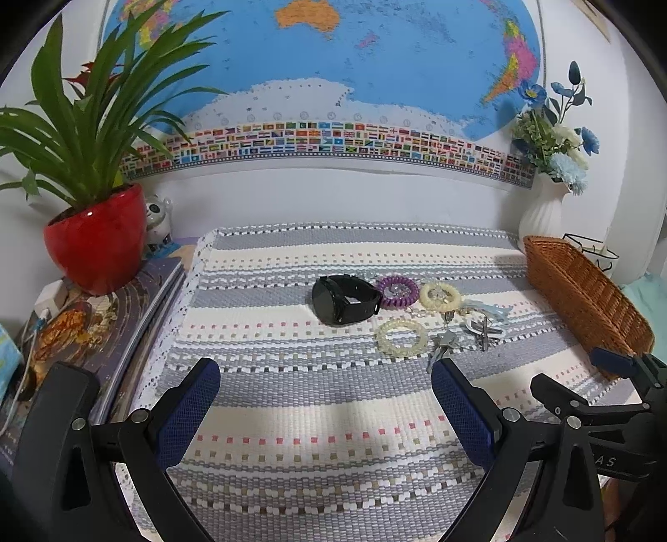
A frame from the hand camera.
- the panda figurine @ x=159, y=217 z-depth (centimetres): 35.6
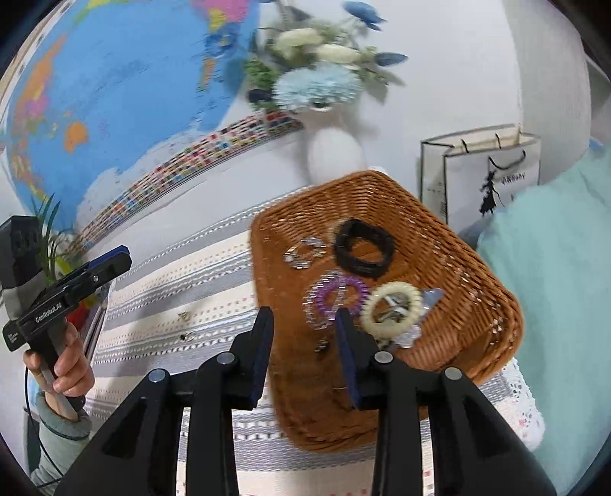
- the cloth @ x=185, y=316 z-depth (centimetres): 32.5
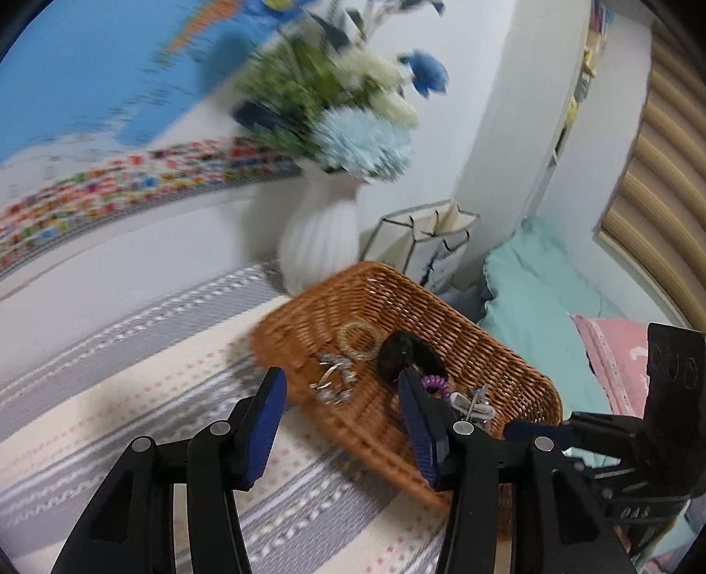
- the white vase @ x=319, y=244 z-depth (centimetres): 28.2
